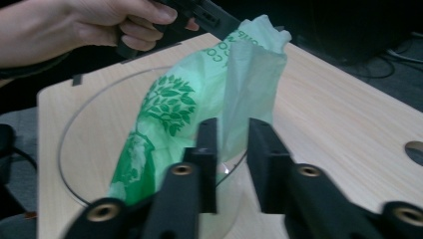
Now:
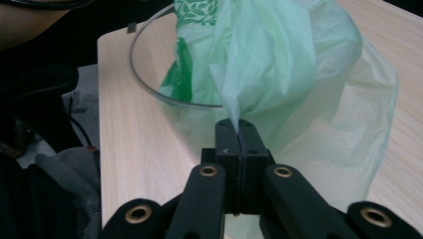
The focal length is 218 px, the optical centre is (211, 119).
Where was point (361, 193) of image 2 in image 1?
hidden
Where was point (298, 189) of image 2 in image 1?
on the gripper
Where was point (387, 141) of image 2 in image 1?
hidden
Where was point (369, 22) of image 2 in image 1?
[293, 68]
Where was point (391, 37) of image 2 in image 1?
[310, 81]
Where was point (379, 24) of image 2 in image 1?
[300, 70]
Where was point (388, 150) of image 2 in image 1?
hidden
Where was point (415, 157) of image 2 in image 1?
hidden
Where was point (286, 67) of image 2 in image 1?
hidden
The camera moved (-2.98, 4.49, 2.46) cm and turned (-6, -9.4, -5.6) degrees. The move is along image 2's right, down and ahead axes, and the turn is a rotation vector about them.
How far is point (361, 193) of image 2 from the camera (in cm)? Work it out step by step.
Same point in image 1: hidden, so can't triangulate
Estimated depth ≈ 22.9 cm
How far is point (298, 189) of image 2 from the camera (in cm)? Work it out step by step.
Same point in image 1: it moves with the camera, so can't triangulate
Estimated depth ≈ 6.1 cm
